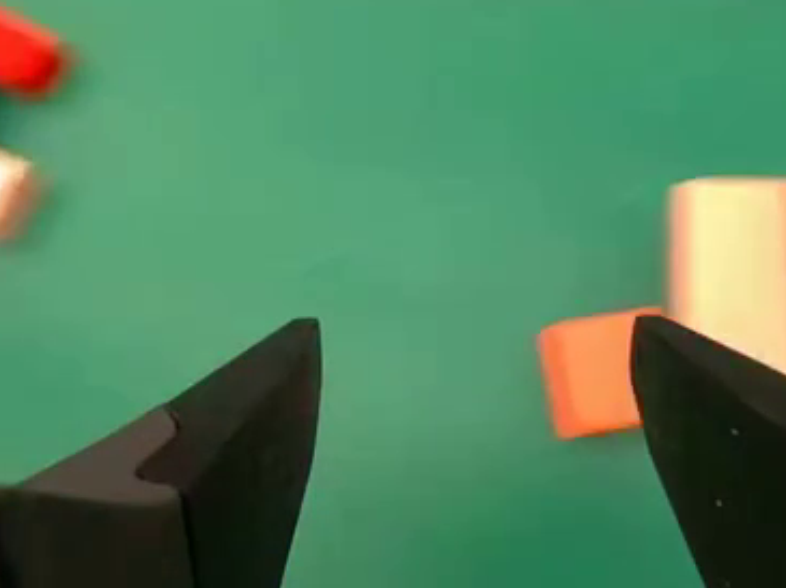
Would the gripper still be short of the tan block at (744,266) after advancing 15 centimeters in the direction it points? No.
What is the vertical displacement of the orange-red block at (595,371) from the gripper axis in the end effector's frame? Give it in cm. down: 4.9
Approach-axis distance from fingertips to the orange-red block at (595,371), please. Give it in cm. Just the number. 6.9
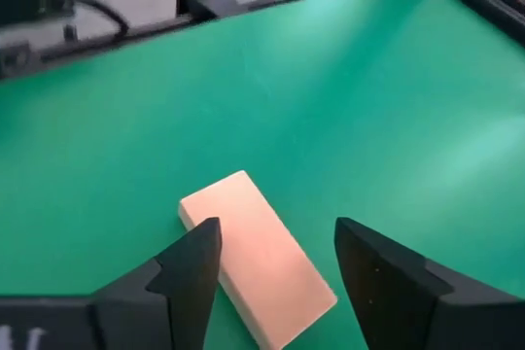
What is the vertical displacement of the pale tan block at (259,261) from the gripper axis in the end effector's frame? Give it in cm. down: 1.2
